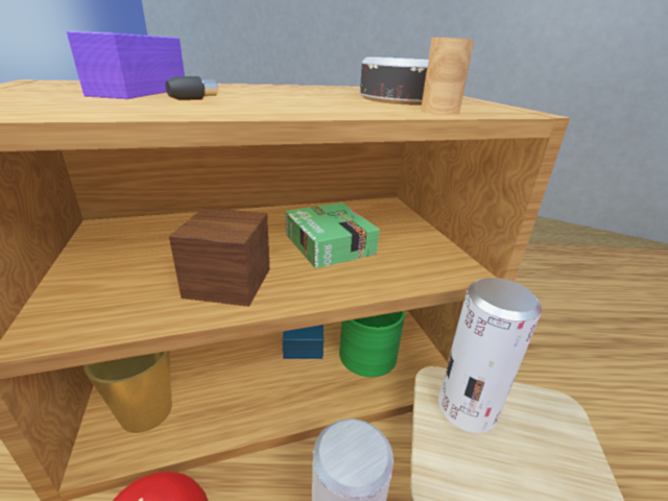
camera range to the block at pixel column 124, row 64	26.7 cm.
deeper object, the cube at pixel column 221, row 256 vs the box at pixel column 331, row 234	The box.
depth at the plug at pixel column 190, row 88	27.5 cm.
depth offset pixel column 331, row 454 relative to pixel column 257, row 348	-24.5 cm.
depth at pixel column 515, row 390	36.3 cm.
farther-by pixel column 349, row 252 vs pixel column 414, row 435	6.1 cm.
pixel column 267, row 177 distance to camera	48.4 cm.
